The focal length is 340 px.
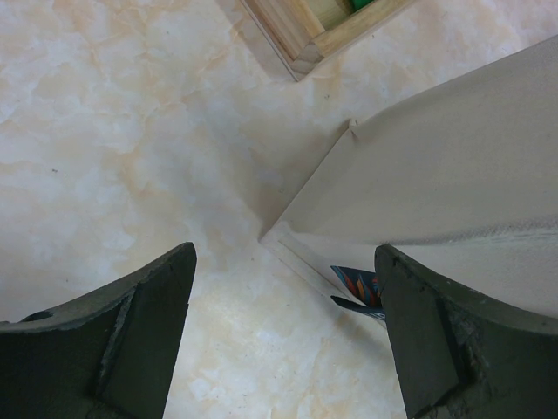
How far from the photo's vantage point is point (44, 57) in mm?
241

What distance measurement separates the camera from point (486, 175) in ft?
0.498

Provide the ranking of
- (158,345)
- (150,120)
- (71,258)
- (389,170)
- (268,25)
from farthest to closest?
(268,25) → (150,120) → (71,258) → (389,170) → (158,345)

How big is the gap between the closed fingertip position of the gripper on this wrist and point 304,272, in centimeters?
15.5

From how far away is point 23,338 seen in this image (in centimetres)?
5.3

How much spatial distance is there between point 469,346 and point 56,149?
273 mm

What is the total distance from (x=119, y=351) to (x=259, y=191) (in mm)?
215

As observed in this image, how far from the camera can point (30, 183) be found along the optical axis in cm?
23.4

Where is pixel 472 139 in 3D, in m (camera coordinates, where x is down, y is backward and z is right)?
(-0.036, -0.174, 0.098)

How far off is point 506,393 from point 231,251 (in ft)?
0.766

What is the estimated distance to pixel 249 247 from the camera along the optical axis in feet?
0.938

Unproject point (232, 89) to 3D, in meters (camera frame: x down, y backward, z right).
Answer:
(-0.102, -0.287, -0.043)

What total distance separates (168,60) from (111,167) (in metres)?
0.096

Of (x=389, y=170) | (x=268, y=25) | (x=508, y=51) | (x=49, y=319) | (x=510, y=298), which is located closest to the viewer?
(x=49, y=319)

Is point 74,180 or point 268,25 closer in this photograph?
point 74,180

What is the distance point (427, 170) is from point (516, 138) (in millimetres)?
45

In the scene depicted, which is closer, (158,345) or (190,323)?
(158,345)

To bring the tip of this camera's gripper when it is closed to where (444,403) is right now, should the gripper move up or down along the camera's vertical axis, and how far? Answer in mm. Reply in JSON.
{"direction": "down", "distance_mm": 30}

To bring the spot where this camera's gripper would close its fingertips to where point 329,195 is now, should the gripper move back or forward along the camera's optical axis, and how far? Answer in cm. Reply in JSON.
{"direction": "forward", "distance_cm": 11.1}

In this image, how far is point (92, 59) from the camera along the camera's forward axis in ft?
0.825

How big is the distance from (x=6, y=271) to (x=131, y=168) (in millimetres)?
107

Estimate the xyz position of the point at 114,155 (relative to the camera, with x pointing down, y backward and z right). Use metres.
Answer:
(-0.041, -0.253, -0.126)

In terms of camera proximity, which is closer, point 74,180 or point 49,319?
point 49,319

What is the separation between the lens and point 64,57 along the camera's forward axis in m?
0.245

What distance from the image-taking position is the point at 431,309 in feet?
0.299

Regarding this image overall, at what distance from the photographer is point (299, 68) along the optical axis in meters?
0.292

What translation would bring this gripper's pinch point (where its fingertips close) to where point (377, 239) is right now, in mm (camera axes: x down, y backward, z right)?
(-3, -35, 50)
